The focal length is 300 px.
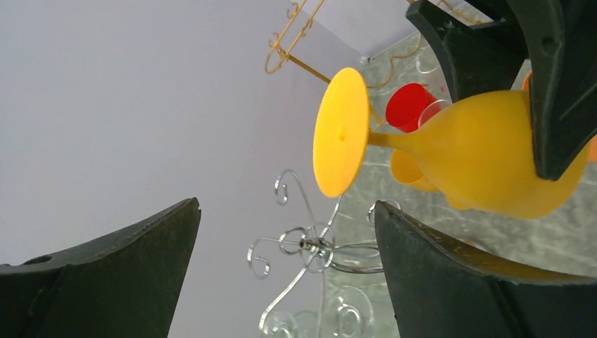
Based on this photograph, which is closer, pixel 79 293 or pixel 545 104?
pixel 79 293

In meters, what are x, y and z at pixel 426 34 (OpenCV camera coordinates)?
(0.097, -0.103, 0.227)

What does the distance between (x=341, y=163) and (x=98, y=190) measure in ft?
1.709

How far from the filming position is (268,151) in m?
0.742

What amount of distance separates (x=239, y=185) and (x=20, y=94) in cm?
40.5

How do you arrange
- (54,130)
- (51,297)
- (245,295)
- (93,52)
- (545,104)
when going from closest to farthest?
(51,297)
(545,104)
(54,130)
(93,52)
(245,295)

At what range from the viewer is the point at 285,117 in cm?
78.4

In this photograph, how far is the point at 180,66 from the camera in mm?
649

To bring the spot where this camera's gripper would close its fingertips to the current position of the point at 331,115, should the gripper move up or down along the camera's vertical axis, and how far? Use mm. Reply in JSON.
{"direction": "up", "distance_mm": 53}

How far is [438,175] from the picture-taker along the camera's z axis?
0.670 feet

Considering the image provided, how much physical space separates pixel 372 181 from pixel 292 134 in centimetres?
23.4

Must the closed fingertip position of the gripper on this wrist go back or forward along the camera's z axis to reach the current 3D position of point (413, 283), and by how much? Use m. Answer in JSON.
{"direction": "back", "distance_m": 0.050}

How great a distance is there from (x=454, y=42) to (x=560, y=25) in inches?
3.25

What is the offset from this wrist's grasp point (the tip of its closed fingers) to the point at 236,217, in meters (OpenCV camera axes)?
(-0.128, 0.084, 0.520)

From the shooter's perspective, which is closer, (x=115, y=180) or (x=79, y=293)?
(x=79, y=293)

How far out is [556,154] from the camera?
0.173m

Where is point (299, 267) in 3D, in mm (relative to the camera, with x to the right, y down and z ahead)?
(4, 232, 734)

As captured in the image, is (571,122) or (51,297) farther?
(571,122)

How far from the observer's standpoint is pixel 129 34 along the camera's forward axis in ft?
1.957

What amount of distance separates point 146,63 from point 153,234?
614 mm

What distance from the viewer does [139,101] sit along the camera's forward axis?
1.941 feet

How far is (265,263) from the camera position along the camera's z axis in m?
0.683

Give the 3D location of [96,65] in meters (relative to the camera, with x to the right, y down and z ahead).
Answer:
(-0.373, -0.196, 0.556)

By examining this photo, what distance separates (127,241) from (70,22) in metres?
0.643

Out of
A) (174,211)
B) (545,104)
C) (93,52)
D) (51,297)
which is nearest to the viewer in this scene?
(51,297)

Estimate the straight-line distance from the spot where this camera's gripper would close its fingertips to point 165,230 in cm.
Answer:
5.7

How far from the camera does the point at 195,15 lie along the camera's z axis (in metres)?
0.686
